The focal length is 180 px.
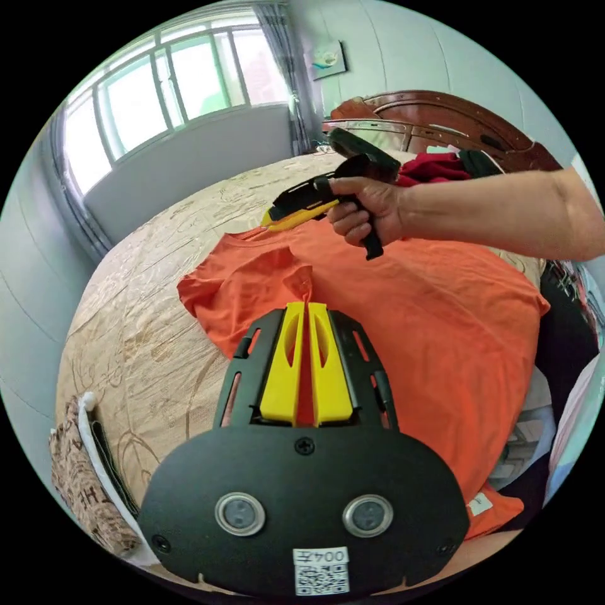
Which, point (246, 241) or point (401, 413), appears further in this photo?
point (246, 241)

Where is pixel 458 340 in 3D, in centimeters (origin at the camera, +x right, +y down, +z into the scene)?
(24.6, 5.2, 22.1)

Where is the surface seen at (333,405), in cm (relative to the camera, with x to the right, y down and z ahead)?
(1.1, 3.9, 6.5)

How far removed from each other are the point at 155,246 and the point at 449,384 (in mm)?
1056

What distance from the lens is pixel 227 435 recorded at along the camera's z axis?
0.047 metres

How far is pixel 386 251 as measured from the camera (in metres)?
0.364

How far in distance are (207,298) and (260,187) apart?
30.34 inches

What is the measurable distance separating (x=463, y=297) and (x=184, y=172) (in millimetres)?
2399

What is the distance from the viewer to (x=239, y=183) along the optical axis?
3.110 feet

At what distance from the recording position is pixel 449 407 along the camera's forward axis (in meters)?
0.170

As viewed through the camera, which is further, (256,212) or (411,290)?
(256,212)

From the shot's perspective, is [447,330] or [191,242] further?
[191,242]

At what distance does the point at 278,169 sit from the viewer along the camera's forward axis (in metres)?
1.035

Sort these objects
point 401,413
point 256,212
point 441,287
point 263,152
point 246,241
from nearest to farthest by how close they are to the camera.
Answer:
point 401,413, point 441,287, point 246,241, point 256,212, point 263,152

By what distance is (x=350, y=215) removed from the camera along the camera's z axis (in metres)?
0.202

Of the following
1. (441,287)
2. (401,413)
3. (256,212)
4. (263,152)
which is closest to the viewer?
(401,413)

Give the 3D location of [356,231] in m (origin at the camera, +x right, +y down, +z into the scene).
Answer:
(0.064, -0.097, 0.208)

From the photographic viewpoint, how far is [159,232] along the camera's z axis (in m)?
0.708

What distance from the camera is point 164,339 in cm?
30.8

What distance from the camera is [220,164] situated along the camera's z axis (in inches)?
58.71

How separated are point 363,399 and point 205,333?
32.5 cm

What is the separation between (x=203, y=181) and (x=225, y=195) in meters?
1.249

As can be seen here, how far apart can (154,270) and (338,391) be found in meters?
0.690
